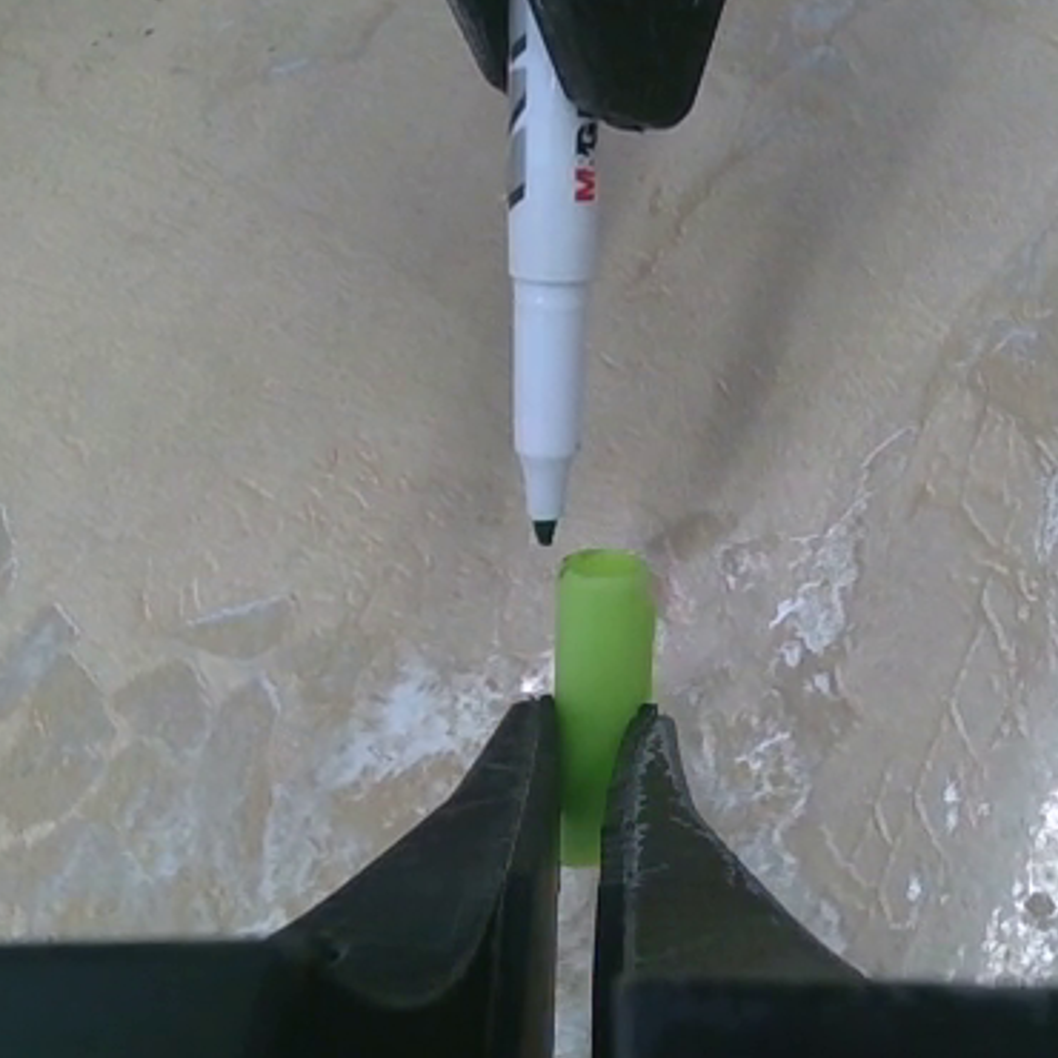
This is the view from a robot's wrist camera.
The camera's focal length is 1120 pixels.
Q1. Along whichever side is longest, how long is the marker at [550, 138]? [m]
A1. 0.056

Q2. Depth to the marker at [550, 138], please. [m]
A2. 0.117

